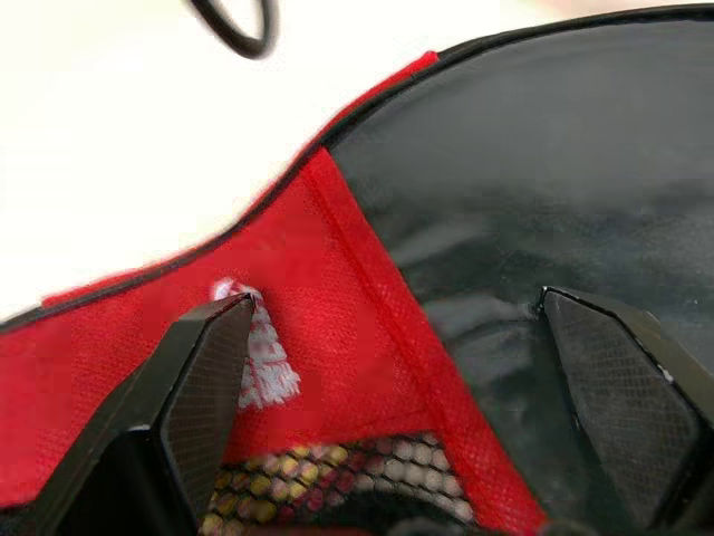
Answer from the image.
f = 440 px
Q: Could you estimate how far the red panel located at 335,313 is from the camera?
A) 0.11m
B) 0.07m
A: A)
Q: Pixel 638,390 is how far from the camera?
A) 0.07m
B) 0.10m
A: A)
Q: At what distance from the camera does pixel 500,513 appear?
A) 0.08m
B) 0.16m
A: A)
Q: Depth to pixel 475,188, please.
A) 0.44m
B) 0.18m
C) 0.12m
D) 0.28m
A: C)
Q: Tell me the distance from the viewpoint to pixel 348,226.
A) 0.11m
B) 0.02m
C) 0.04m
D) 0.07m
A: A)
Q: Compute the depth of pixel 498,457 in camera coordinates.
A) 0.04m
B) 0.09m
C) 0.17m
D) 0.32m
A: B)
